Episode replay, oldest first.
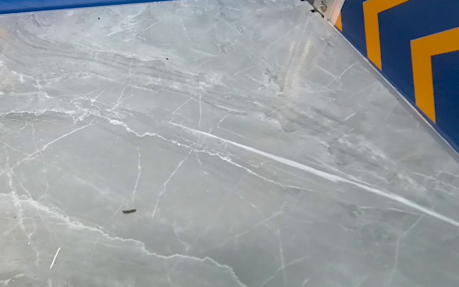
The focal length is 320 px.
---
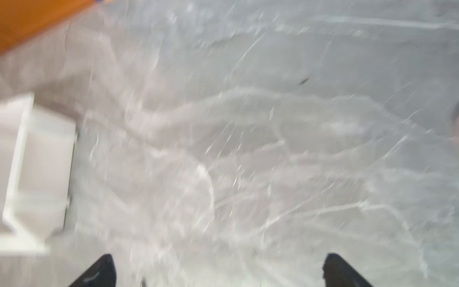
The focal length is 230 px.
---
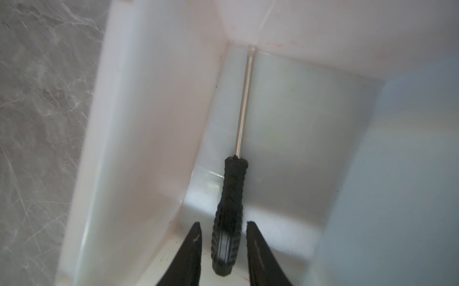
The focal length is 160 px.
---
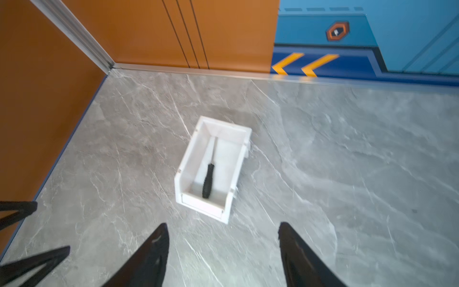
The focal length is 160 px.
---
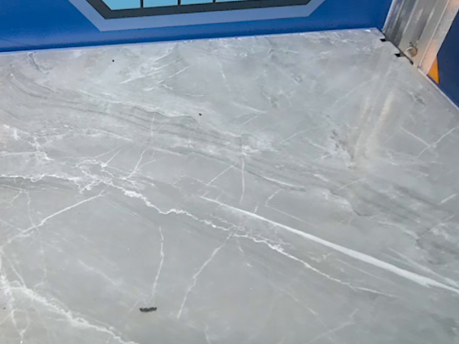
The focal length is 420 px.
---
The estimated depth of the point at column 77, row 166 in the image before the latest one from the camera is 45.6 centimeters.
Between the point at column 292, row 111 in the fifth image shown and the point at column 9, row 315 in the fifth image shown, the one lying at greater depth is the point at column 292, row 111 in the fifth image shown.
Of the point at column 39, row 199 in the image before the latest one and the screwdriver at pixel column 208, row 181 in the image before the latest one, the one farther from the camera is the point at column 39, row 199 in the image before the latest one.
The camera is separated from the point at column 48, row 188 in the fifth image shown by 25.4 centimeters.
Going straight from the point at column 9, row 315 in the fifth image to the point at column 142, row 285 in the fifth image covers 6.9 centimeters.
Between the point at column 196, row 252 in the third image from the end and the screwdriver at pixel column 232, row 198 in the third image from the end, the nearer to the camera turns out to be the point at column 196, row 252 in the third image from the end.
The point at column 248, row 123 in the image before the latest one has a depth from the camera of 42.9 centimeters.
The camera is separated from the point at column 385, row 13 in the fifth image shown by 50.0 centimeters.
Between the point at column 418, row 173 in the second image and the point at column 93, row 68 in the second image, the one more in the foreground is the point at column 418, row 173 in the second image.
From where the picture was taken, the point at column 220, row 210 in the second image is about 26.5 centimeters away.
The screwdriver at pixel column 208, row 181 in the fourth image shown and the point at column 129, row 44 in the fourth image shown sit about 50.8 centimeters from each other.
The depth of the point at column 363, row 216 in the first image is 23.3 centimeters.
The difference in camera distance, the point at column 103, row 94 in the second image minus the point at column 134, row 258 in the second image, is 7.2 centimeters.
